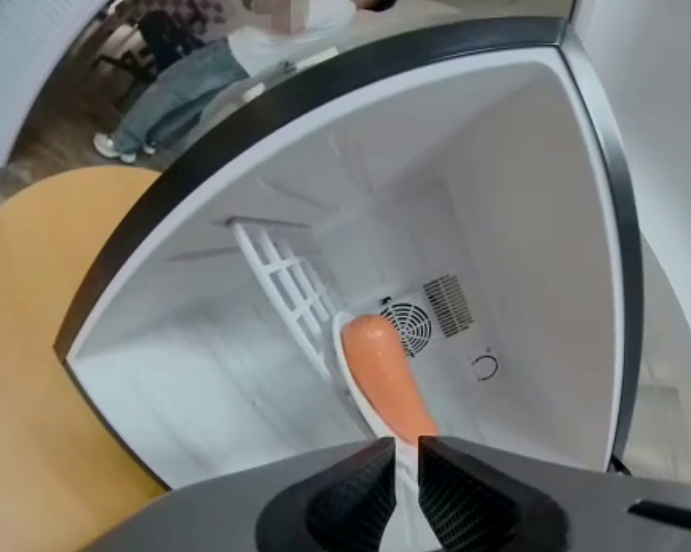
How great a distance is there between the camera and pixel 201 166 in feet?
0.356

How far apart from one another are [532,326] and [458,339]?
0.409ft

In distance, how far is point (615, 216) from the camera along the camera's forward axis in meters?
0.077

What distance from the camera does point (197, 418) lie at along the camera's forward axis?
0.244 m

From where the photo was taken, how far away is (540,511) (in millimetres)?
28

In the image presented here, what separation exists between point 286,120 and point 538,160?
0.136 metres

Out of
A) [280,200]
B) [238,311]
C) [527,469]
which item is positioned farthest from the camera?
[238,311]

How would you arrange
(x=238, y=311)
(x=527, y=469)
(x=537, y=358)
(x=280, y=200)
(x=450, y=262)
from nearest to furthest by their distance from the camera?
(x=527, y=469), (x=280, y=200), (x=537, y=358), (x=450, y=262), (x=238, y=311)

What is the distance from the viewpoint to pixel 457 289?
297 millimetres

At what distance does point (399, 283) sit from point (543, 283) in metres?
0.179

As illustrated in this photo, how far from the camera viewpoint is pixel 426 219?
0.950 ft

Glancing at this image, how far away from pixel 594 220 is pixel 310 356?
193 millimetres

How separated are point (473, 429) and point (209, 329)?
0.409 metres

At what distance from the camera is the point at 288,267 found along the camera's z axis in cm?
19.0

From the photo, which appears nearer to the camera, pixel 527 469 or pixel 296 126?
pixel 527 469

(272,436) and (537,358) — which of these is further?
(272,436)

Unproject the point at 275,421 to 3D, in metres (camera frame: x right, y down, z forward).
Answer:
(-0.121, 0.224, 0.343)

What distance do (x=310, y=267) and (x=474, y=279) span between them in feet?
0.689

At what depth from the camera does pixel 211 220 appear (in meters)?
0.136

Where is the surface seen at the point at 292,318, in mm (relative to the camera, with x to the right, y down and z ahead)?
(-35, 27, 161)

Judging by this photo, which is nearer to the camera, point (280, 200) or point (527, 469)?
point (527, 469)

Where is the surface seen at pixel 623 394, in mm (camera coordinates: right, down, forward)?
(201, 81, 89)

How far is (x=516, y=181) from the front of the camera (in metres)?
0.139
